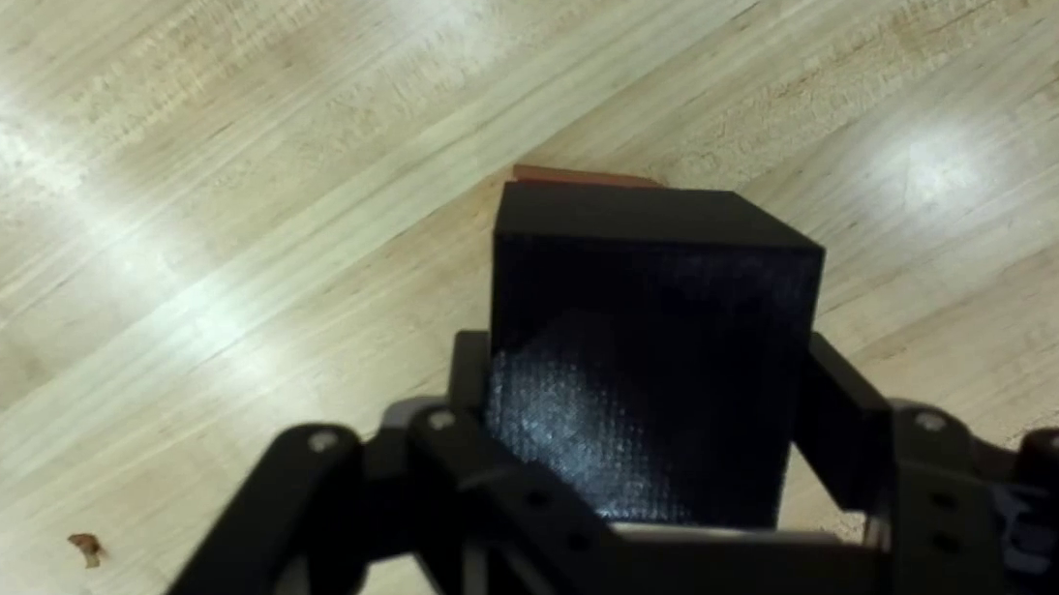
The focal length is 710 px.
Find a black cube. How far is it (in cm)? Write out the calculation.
Location: (653, 358)
Edges: (489, 341), (799, 367)
Apparent size = sqrt((799 - 489)^2 + (367 - 341)^2) = 311 px
Physical size ≈ 6.3 cm
Depth = focal length * physical size / apparent size = 710 * 6.3 / 311 = 14.4 cm
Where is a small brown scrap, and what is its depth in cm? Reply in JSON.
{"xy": [86, 550], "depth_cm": 30.6}
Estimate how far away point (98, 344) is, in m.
0.281
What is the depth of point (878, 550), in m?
0.094
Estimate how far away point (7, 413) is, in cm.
28.9
